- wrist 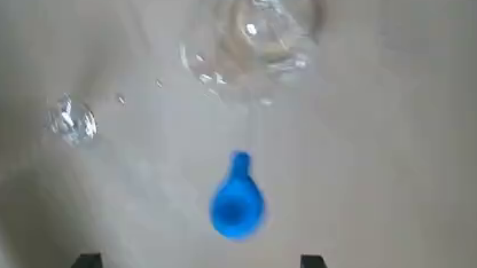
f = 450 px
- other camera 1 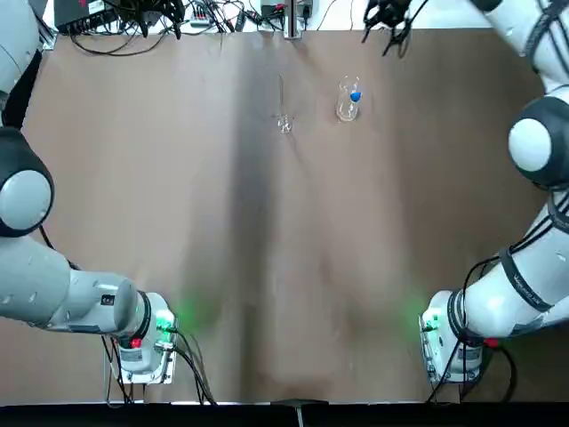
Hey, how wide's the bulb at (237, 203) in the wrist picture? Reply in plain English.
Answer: I'd estimate 1.1 inches.
